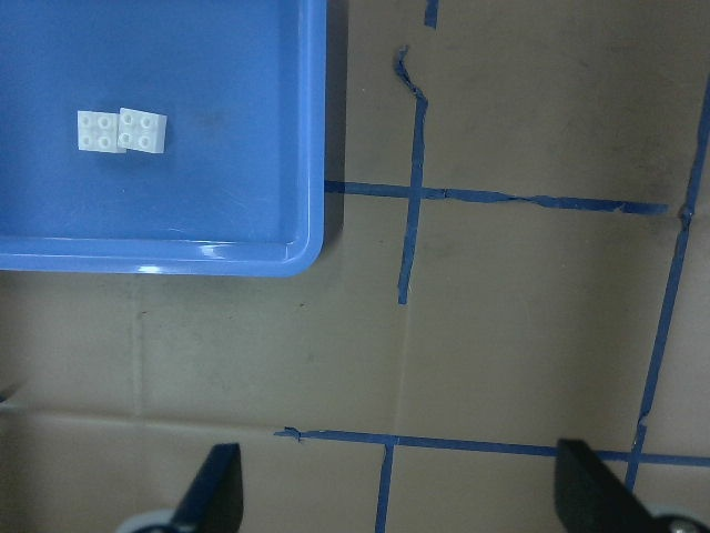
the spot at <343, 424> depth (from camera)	493 millimetres
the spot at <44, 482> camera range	516 millimetres
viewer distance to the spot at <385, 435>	495 millimetres
